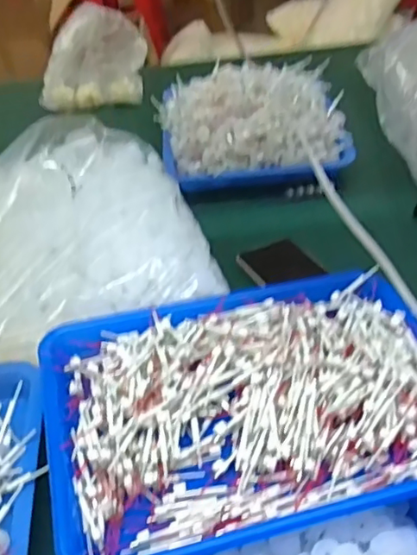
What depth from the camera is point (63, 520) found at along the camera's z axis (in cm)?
38.0

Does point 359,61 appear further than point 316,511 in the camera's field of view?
Yes

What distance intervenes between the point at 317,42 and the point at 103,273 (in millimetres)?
2328

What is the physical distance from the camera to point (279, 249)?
0.722 metres

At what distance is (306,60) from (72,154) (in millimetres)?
530

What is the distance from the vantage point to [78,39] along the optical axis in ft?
3.631

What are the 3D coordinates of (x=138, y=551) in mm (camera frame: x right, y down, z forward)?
(-47, 185, 373)

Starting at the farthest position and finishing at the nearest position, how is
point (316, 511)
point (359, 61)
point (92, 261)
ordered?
point (359, 61), point (92, 261), point (316, 511)

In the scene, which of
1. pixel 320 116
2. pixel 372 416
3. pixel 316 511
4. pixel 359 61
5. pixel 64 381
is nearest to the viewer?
pixel 316 511

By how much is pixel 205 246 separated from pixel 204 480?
0.255m

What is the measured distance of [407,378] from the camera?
0.457m

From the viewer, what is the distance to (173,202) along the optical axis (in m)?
0.617

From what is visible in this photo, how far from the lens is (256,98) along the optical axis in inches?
34.02

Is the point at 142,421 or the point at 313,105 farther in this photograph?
the point at 313,105

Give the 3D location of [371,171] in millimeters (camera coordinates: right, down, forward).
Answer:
(225, -142, 841)

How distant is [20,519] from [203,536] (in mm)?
142

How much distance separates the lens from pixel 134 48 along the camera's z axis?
1.152 meters

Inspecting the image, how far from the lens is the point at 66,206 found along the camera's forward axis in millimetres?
608

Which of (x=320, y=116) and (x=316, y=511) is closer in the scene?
(x=316, y=511)

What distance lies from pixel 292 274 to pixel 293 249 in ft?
0.147

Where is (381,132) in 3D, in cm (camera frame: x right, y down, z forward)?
(24.7, -20.3, 88.4)

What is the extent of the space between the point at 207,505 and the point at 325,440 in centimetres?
10.1

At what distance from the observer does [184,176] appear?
2.775 feet
